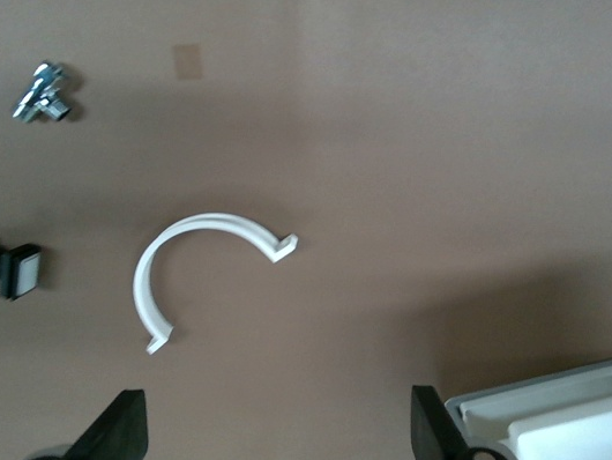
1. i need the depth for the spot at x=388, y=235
~45.6cm
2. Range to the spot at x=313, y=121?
~41.5cm
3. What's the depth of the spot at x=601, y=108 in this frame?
~41.3cm
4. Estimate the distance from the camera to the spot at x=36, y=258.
~44.8cm
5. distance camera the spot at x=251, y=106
~41.0cm
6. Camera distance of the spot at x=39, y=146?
~42.0cm
